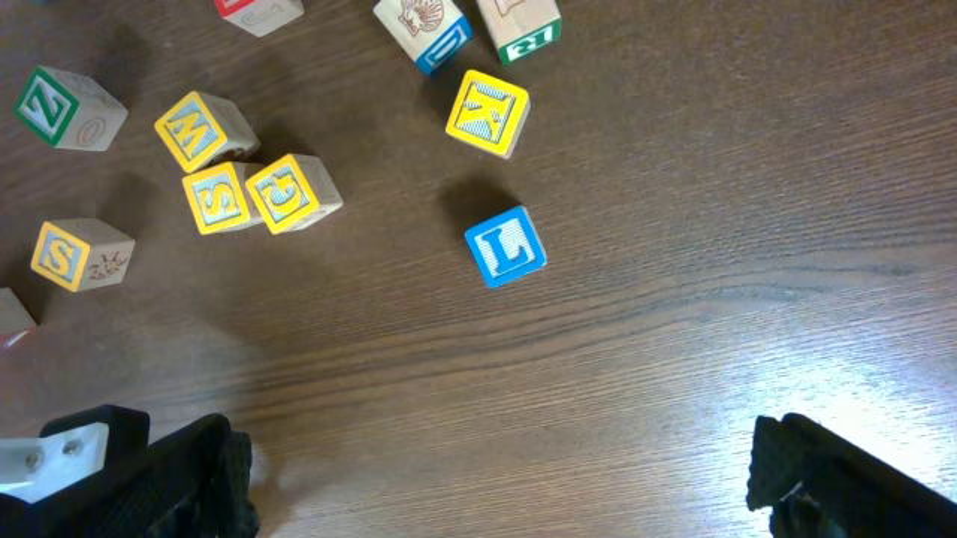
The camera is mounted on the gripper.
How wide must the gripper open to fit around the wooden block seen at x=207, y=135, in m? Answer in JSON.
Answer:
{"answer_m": 0.040}
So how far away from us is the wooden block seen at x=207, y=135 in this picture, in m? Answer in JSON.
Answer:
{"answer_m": 0.240}
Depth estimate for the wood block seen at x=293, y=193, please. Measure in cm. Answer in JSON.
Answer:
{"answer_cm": 23.8}
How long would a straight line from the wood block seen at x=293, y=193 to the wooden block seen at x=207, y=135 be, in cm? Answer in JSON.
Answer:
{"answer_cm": 5.3}
